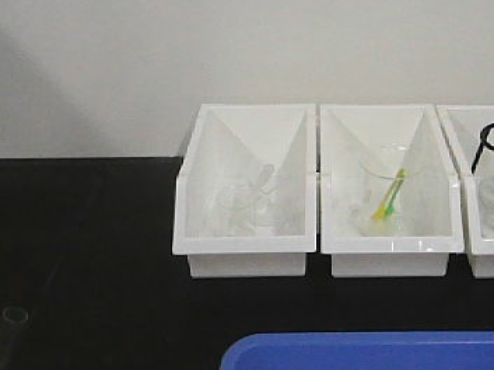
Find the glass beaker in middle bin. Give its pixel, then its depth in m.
(386, 180), 0.943 m
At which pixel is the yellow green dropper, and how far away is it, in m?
(385, 210), 0.860 m
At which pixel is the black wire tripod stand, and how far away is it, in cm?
(484, 146), 92.7 cm
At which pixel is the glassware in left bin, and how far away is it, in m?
(252, 209), 0.880 m
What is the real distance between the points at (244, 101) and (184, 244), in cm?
28.6
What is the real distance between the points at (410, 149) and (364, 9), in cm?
20.1
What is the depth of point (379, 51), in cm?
96.1
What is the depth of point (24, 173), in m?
0.992
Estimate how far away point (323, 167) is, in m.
0.792
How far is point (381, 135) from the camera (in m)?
0.932
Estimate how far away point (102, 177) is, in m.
0.968
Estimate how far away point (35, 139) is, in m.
1.010
